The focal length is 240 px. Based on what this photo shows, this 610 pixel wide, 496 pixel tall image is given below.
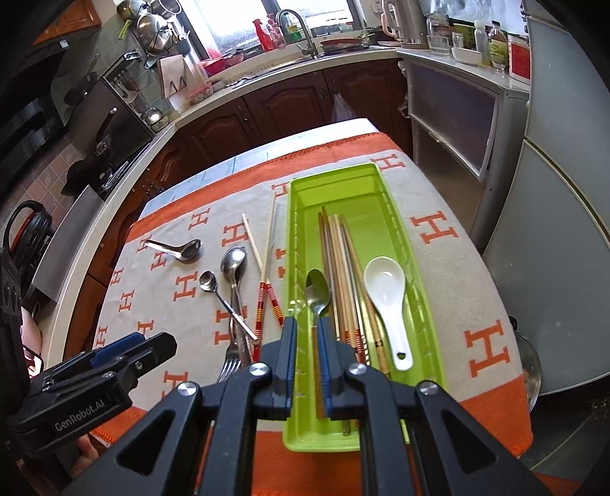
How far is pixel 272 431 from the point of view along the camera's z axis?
0.576 ft

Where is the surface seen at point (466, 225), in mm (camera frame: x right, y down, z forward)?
(627, -147, 745)

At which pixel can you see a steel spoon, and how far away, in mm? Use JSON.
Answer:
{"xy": [318, 292], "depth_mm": 229}

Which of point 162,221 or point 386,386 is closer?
point 386,386

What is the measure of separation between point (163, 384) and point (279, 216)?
11.38 inches

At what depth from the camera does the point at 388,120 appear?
0.937 metres

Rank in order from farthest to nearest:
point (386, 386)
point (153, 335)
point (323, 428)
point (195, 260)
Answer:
point (195, 260) → point (153, 335) → point (323, 428) → point (386, 386)

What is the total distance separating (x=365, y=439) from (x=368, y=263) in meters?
0.207

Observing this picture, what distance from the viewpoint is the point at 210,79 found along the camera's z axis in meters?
1.052

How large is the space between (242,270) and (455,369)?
0.877 ft

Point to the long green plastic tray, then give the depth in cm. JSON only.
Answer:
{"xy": [423, 306], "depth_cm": 16.3}

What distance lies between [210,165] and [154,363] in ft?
3.799

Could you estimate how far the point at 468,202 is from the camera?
0.685 m

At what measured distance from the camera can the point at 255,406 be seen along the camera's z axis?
65 mm

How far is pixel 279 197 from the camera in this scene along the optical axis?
1.183ft

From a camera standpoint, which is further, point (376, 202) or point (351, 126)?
point (351, 126)

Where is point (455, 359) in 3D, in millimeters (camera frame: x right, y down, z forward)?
(133, 86, 163)

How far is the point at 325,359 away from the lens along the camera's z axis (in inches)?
3.53

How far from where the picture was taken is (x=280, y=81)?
768 mm
